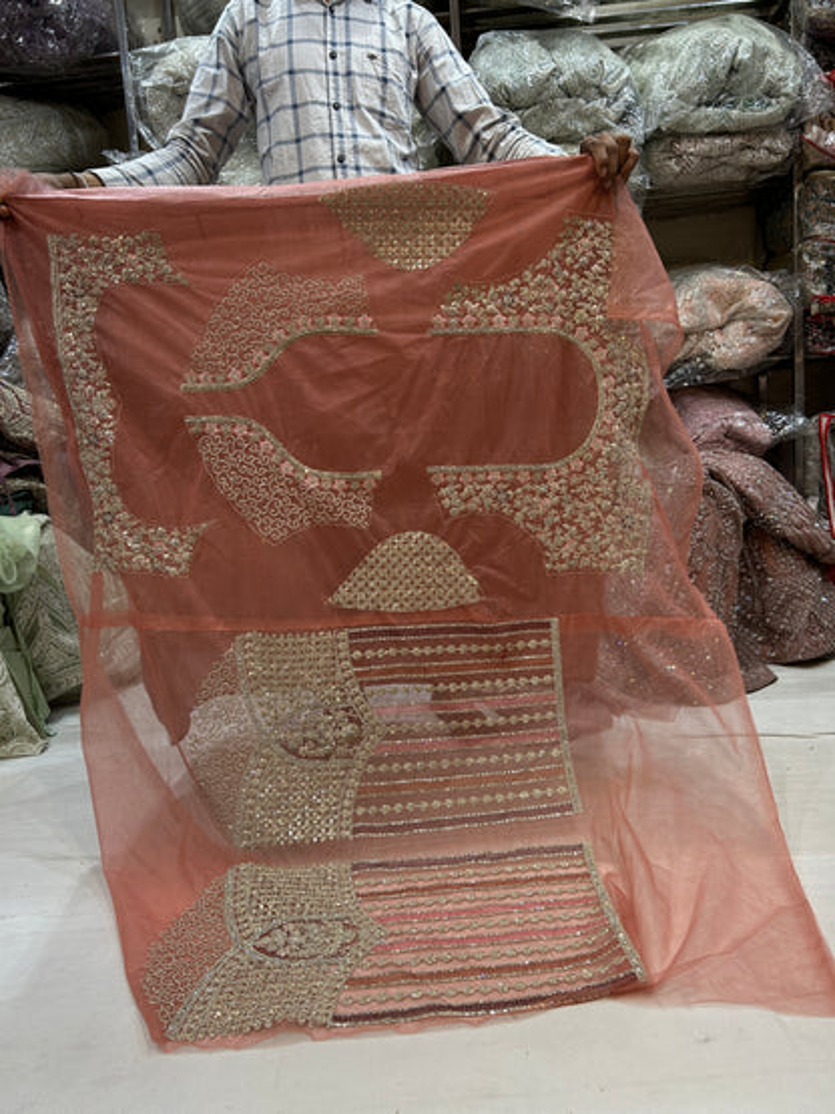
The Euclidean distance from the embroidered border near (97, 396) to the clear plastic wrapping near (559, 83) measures 1.54 metres.
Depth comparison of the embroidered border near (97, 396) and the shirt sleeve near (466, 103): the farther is the shirt sleeve.
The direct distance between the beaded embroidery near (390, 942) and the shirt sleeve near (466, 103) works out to 1.60 metres.
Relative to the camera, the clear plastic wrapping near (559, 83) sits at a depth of 3.12 metres.
